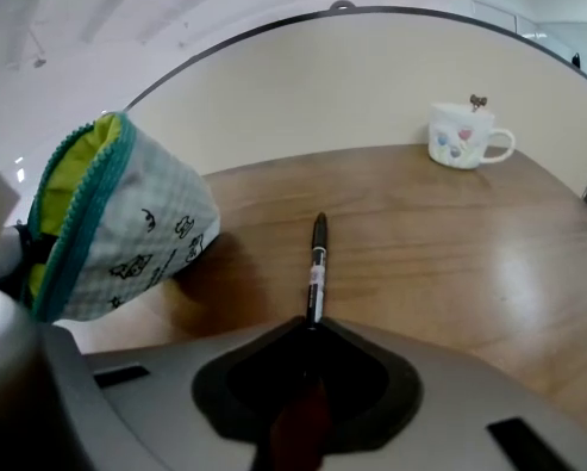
Query: Report the depth value at the barrel seen at (x=313, y=267). (Unit: centimetres)
Result: 13.8
Query: So how far away from us is the spot at (x=393, y=141) in this picture (centimetres)?
Result: 29.9
Query: Tell me the depth offset from the spot at (x=459, y=249) to the spot at (x=420, y=101). (Unit: centimetres)
Result: 12.0
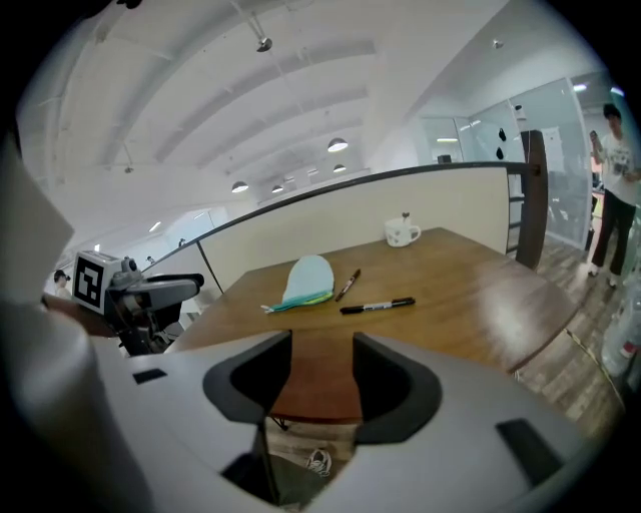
Query: Report the depth value at the white mug seen at (x=403, y=232). (Unit: centimetres)
Result: 48.9
Query: So how far away from us is the pale blue pencil pouch seen at (x=303, y=280) in this picture (centimetres)?
Result: 41.5
Query: Tell me the depth offset from the dark pen seen at (x=349, y=284) to the spot at (x=345, y=223). (Unit: centimetres)
Result: 24.7
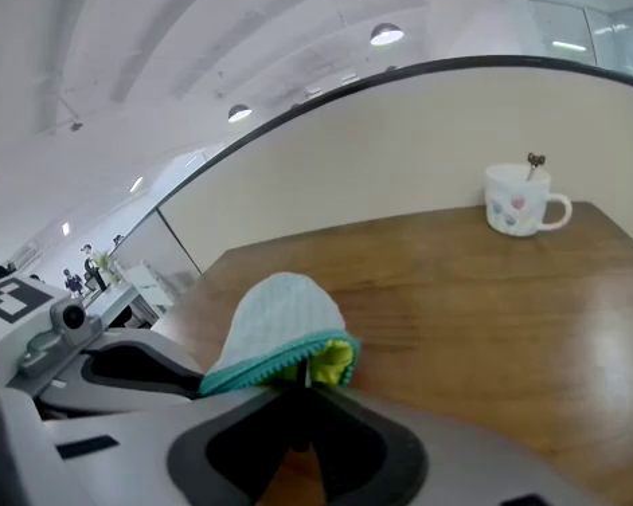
Query: Report the depth value at the spot at (x=407, y=290). (Unit: centimetres)
Result: 24.0
Query: So how far away from us is the spot at (x=344, y=274) in this picture (centimetres)?
Result: 31.6
Query: Tell me the depth offset from the spot at (x=319, y=148) to the spot at (x=319, y=222). (Unit: centimetres)
Result: 9.6
